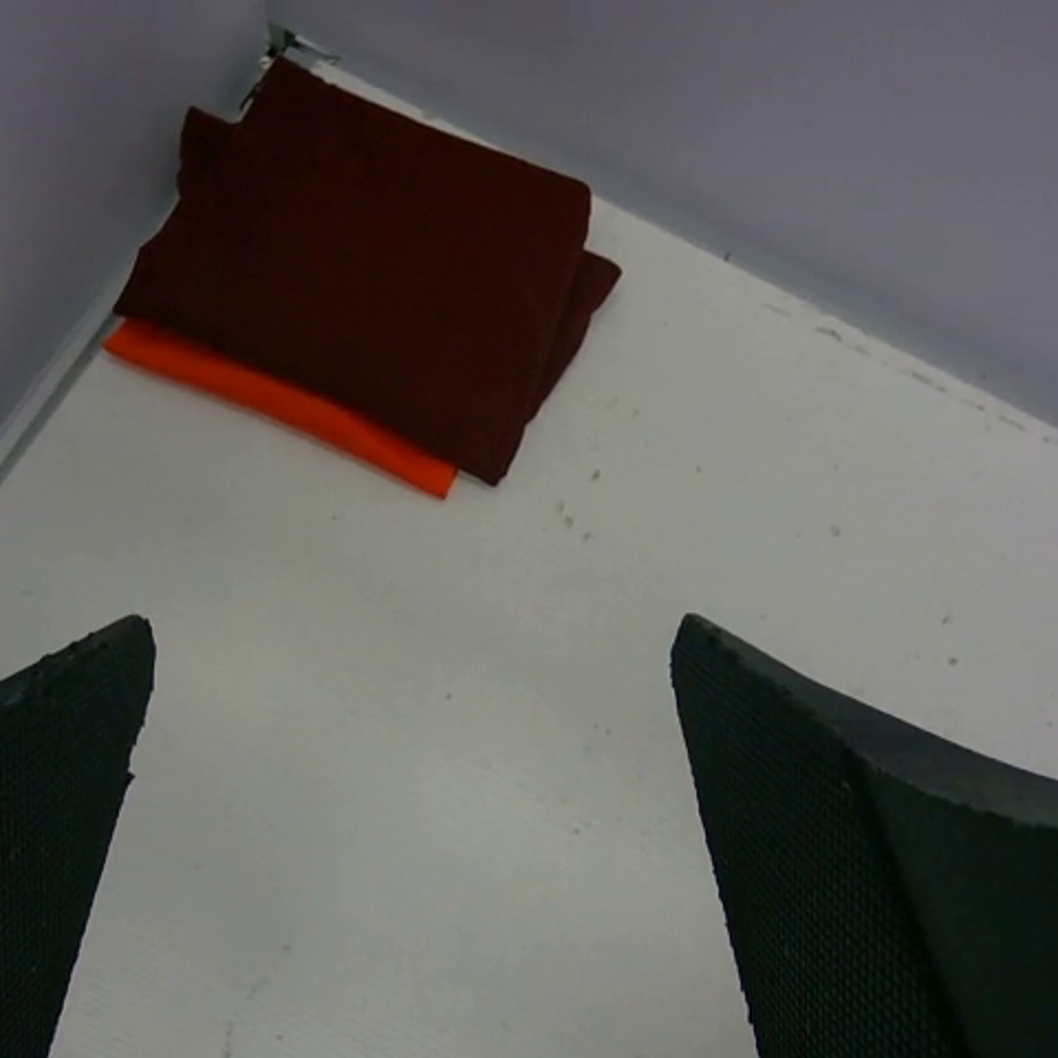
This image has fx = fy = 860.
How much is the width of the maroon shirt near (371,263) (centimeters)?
27.7

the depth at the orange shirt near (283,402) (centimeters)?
51.2

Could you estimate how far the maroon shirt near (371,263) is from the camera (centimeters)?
52.7

